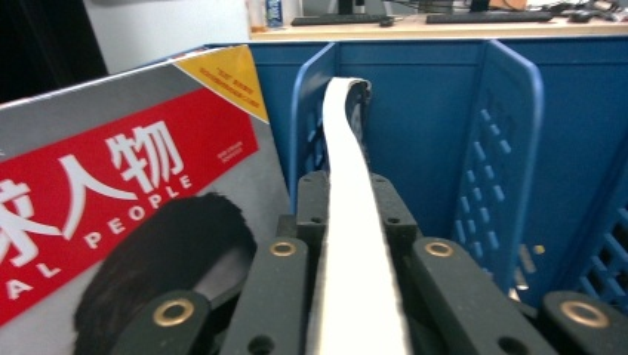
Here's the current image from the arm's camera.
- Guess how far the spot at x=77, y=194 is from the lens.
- Around 124 millimetres
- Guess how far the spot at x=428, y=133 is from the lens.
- Around 196 millimetres
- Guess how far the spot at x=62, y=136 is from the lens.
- Around 121 millimetres
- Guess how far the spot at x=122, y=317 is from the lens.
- Around 137 millimetres
